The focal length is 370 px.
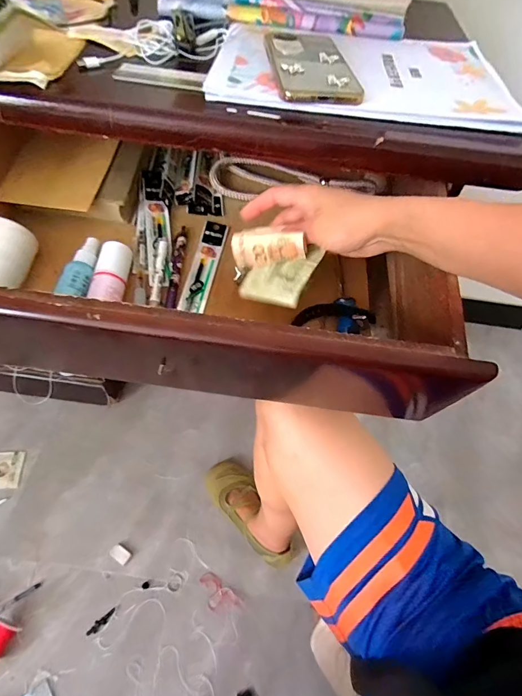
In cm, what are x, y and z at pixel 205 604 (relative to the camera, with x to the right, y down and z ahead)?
(-10.5, 48.5, 68.9)

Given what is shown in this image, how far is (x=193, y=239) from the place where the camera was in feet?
1.491

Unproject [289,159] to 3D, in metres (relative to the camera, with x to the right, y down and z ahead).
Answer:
(0.025, -0.171, 0.337)

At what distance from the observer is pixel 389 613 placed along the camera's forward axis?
0.404m

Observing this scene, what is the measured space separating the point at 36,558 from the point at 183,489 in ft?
0.990

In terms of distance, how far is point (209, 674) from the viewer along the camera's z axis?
2.071 ft

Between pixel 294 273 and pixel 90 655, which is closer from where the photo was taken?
pixel 294 273

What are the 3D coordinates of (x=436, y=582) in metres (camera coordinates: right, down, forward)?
(0.193, 0.258, 0.403)

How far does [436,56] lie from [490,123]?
0.154 metres

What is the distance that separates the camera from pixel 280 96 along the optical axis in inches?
13.17

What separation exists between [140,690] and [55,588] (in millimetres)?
231

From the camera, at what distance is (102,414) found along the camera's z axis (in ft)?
2.825

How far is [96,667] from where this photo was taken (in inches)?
24.50

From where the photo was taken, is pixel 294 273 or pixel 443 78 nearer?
pixel 294 273

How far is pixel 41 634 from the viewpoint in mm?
639

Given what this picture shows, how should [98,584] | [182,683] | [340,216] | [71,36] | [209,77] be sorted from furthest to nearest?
[98,584] > [182,683] > [71,36] > [209,77] > [340,216]

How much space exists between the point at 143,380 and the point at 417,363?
0.706m

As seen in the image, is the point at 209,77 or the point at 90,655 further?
the point at 90,655

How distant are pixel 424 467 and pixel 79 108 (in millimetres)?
943

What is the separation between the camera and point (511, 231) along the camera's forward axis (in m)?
0.283

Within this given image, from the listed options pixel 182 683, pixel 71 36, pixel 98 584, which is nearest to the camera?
pixel 71 36

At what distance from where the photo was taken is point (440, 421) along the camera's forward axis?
3.074 ft

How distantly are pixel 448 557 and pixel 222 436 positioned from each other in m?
0.541
